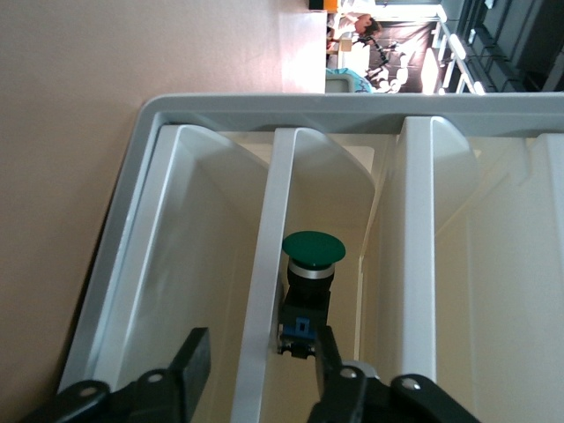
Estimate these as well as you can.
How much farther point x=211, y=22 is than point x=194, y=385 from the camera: 5.6 in.
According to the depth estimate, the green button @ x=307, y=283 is 8.0 in from the camera.
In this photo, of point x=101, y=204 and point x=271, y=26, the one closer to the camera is point x=101, y=204.
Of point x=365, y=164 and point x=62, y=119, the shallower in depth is point x=62, y=119.
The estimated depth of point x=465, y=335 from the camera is 8.1 in.
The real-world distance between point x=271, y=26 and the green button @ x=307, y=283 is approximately 15.9 in.
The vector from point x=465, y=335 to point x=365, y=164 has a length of 4.8 in.
